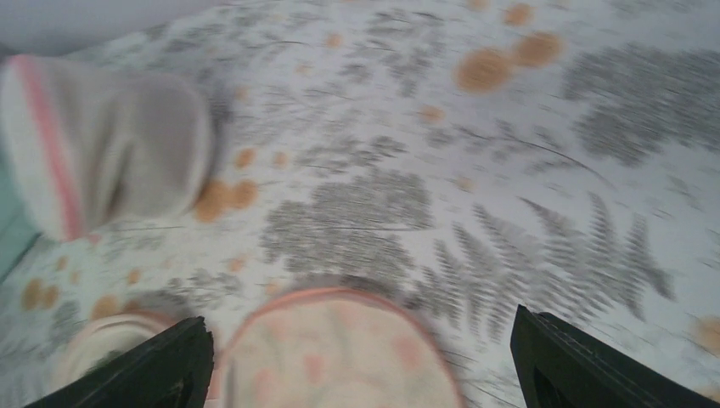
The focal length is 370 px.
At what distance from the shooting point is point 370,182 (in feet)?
0.986

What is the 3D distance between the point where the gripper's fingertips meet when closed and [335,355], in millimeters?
192

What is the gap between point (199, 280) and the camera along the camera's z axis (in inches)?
13.57

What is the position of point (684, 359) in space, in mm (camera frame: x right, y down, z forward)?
(173, 81, 193)

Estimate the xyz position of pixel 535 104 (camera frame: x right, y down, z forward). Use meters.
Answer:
(0.126, -0.074, 0.263)

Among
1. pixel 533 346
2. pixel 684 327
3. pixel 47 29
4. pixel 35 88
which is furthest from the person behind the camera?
pixel 47 29

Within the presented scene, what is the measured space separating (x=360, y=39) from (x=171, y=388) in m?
0.338

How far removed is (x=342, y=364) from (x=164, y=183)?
22.6 cm

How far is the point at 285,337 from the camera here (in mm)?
291

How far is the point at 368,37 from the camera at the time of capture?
1.134ft

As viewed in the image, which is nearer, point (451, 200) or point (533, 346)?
point (533, 346)

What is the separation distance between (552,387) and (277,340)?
24.7 cm

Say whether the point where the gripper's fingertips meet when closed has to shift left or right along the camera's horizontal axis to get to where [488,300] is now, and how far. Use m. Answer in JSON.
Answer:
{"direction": "right", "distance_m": 0.082}

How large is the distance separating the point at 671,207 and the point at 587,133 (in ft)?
0.217

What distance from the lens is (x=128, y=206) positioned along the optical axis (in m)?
0.335

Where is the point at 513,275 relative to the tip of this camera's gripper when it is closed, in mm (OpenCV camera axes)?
(98, 11, 143)

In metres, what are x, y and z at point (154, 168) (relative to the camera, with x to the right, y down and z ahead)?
(-0.183, -0.034, 0.321)

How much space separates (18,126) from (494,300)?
415mm

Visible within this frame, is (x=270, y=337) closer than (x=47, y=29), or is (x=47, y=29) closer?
(x=270, y=337)

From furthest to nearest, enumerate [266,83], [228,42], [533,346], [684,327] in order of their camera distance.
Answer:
[228,42] → [266,83] → [684,327] → [533,346]

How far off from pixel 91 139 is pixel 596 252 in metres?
0.367

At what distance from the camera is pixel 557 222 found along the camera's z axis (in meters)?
0.236

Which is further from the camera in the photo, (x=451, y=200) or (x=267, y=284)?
(x=267, y=284)

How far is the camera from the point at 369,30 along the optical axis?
1.139 feet

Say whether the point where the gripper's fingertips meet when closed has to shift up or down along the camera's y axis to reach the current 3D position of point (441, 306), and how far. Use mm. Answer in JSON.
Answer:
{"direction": "down", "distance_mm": 34}

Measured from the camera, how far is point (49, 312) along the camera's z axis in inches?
16.64

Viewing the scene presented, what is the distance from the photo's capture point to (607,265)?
0.219 metres
